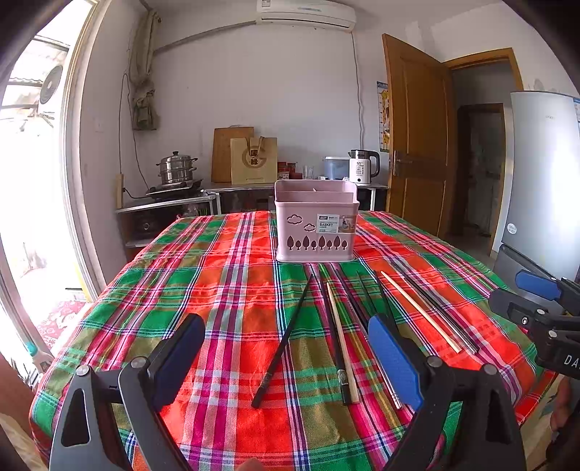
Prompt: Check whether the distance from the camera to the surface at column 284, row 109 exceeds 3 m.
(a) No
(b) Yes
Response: (a) No

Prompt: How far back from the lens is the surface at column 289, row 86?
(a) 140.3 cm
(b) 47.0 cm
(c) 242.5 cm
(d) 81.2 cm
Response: (a) 140.3 cm

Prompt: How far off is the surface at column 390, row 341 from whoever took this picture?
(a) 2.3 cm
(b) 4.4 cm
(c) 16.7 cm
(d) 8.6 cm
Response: (d) 8.6 cm

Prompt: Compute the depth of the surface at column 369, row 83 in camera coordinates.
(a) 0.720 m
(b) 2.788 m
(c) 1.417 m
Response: (c) 1.417 m

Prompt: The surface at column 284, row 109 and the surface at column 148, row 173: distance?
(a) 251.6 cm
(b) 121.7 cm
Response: (b) 121.7 cm

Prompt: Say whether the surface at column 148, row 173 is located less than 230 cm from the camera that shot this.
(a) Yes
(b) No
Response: (a) Yes

